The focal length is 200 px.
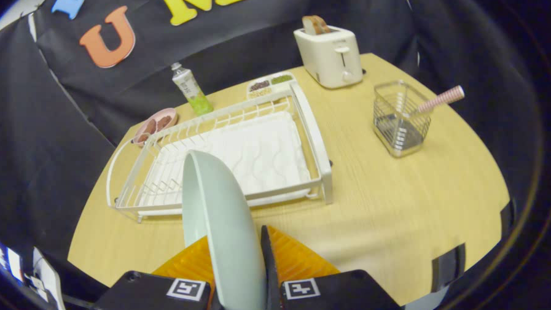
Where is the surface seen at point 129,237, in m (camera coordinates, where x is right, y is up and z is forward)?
(-0.308, -0.213, 0.306)

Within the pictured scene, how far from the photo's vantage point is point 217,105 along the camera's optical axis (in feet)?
2.06

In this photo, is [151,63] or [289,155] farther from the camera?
[151,63]

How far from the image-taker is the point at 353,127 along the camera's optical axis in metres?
0.41

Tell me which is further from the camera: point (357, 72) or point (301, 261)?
point (357, 72)

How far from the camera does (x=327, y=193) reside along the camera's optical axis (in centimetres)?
25.8

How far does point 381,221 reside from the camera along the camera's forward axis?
243 millimetres

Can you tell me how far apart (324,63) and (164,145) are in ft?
1.67

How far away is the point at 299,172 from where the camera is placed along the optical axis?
1.064 ft

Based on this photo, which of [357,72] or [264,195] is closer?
[264,195]

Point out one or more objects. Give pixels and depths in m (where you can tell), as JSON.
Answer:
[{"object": "clear wire basket", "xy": [399, 118]}, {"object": "white toaster", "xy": [330, 55], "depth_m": 0.412}, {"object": "pink striped handle", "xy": [440, 99]}, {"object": "divided snack tray", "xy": [269, 85], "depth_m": 0.610}, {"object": "small green bottle", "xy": [191, 88], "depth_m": 0.504}, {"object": "white dish rack", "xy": [307, 127]}]

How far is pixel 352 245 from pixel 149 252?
350 millimetres

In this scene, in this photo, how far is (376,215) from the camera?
25.5 cm

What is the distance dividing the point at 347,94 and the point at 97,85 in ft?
3.44

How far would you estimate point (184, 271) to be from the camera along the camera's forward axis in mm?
78

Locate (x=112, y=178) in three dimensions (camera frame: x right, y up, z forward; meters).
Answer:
(-0.539, -0.096, 0.492)

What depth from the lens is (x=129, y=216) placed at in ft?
1.14

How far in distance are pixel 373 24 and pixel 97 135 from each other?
4.755ft
